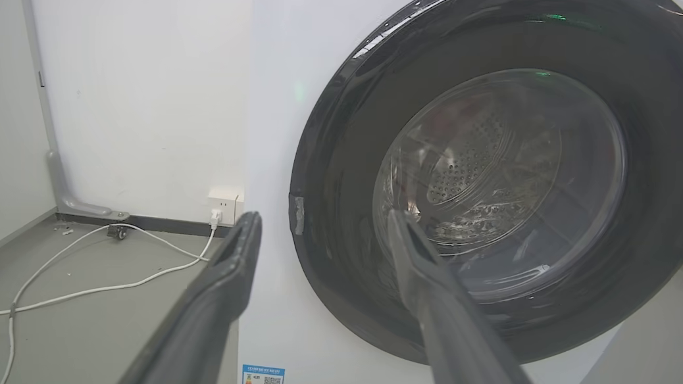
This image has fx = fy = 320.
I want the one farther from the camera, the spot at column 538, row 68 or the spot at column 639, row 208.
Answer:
Looks like the spot at column 639, row 208.
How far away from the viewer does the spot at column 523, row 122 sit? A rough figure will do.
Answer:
I'd estimate 39 centimeters.
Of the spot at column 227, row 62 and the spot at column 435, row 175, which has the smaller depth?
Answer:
the spot at column 435, row 175
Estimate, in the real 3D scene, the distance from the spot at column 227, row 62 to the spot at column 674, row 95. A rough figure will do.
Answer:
Best guess: 87 centimeters.
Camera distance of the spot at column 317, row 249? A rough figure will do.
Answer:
I'd say 38 centimeters.
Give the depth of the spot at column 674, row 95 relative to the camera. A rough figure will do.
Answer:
32 centimeters from the camera.
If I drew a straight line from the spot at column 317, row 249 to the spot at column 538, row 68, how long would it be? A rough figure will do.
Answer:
The distance is about 30 centimeters.
